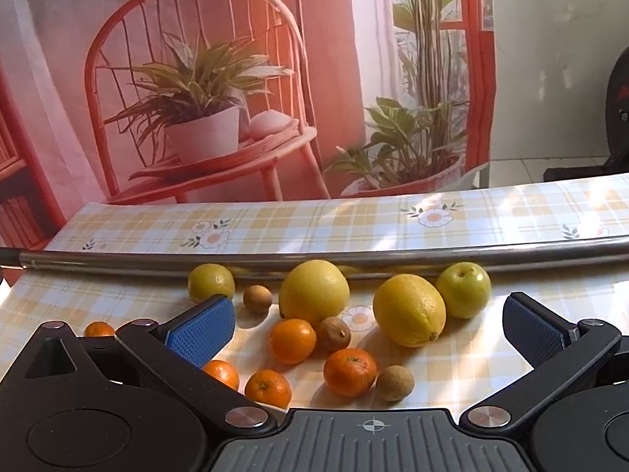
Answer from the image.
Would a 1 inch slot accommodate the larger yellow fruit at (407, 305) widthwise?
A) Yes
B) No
B
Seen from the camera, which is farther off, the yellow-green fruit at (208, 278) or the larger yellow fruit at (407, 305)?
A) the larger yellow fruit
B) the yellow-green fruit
B
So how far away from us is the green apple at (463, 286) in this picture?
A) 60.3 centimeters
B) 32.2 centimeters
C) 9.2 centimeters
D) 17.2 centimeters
B
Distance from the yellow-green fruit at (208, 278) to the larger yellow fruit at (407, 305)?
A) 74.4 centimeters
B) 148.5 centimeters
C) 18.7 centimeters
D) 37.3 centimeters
C
